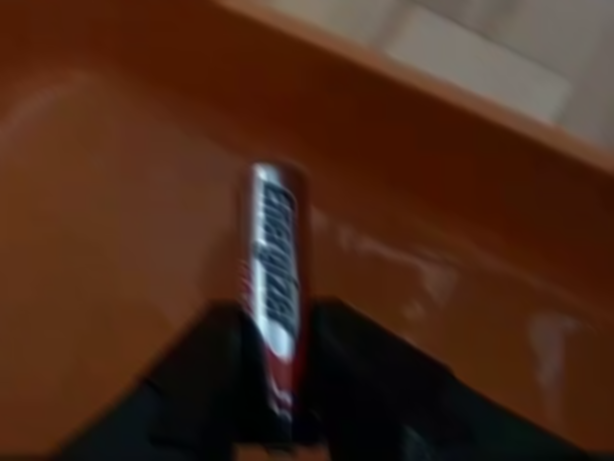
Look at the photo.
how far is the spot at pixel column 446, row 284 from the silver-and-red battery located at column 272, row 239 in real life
56 millimeters
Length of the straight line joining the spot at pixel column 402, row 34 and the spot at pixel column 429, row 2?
10 millimeters
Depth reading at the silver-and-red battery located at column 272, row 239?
102 millimeters
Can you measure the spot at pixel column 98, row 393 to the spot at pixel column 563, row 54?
136 millimeters
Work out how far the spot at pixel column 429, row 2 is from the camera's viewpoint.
152 millimeters
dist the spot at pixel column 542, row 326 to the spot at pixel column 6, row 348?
126 millimeters
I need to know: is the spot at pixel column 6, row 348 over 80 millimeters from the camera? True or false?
true
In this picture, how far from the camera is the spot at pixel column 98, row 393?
140 millimeters
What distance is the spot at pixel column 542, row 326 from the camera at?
142 millimeters
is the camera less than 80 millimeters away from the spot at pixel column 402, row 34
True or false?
false
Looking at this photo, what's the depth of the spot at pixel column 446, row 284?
142 millimeters
